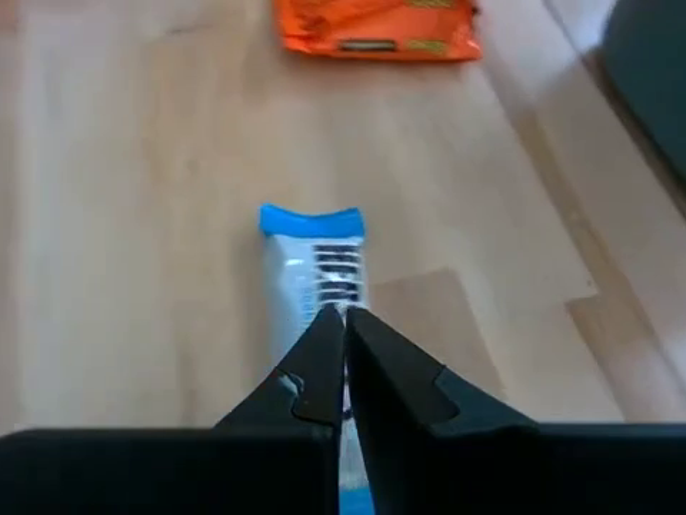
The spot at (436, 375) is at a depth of 7.4 cm.
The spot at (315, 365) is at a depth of 7.5 cm.
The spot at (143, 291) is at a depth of 13.8 cm.
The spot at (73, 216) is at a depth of 14.5 cm.
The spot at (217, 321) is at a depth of 13.7 cm.
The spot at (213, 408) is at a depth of 12.7 cm.
